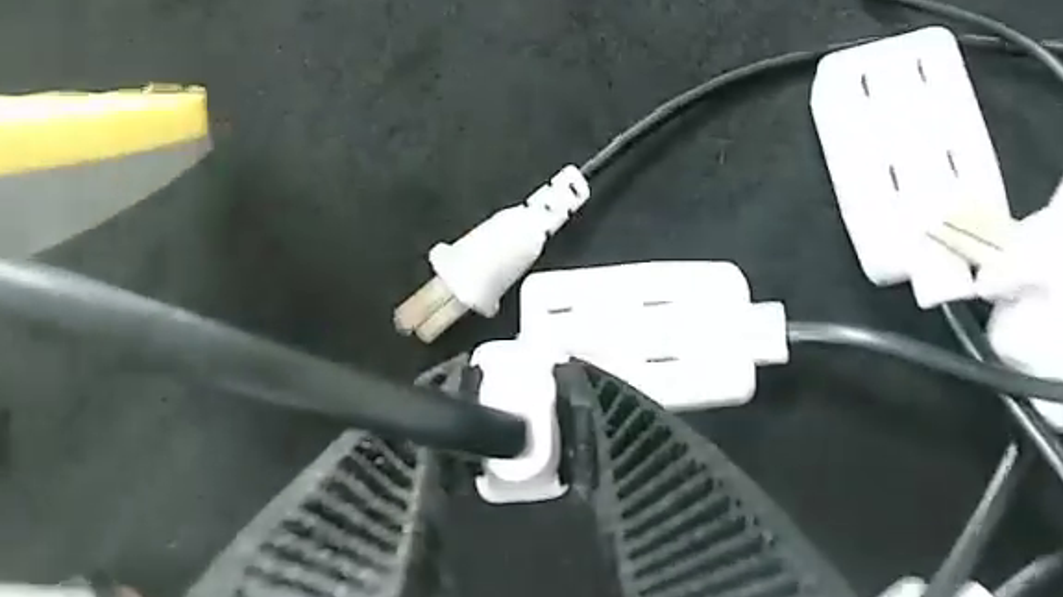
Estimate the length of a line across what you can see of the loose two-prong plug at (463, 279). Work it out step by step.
True span ≈ 4.8 cm
Edges: (394, 321), (573, 214)
Span in the image = sqrt((573 - 394)^2 + (321 - 214)^2) = 209 px
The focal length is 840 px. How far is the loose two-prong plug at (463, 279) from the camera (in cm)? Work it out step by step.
Distance from the camera = focal length * true span / span in the image = 840 * 4.8 / 209 = 19.3 cm
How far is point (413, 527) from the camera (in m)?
0.096
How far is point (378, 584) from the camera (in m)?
0.087
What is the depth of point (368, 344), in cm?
21.0
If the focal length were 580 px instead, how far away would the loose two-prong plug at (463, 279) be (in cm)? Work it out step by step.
Distance from the camera = focal length * true span / span in the image = 580 * 4.8 / 209 = 13.3 cm
